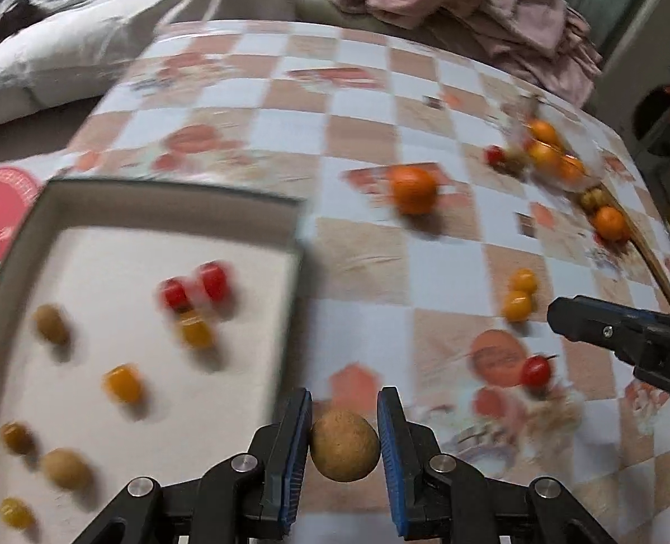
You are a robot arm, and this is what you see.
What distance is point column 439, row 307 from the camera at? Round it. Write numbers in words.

Twenty-two centimetres.

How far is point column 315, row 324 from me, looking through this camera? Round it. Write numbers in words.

Twenty centimetres.

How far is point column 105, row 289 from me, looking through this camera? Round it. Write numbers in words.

Nineteen centimetres.

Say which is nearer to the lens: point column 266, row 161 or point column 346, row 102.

Point column 266, row 161.

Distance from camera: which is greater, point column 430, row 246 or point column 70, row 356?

Point column 430, row 246.

